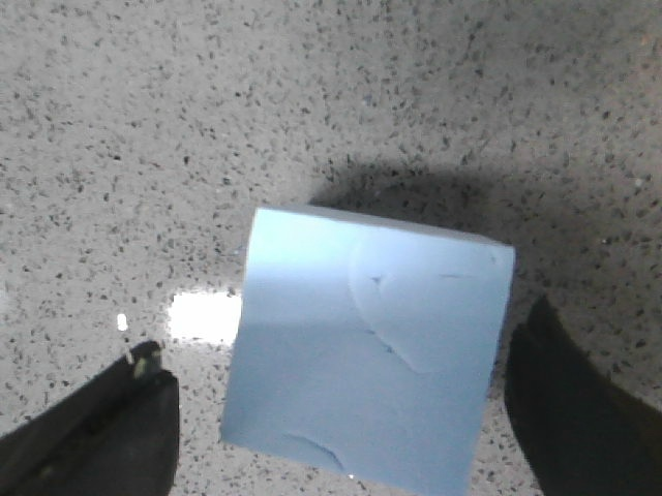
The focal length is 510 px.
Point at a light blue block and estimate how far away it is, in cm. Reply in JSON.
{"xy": [373, 314], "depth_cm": 11.7}
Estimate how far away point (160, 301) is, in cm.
18.7
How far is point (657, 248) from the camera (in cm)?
16.2
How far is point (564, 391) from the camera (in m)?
0.09
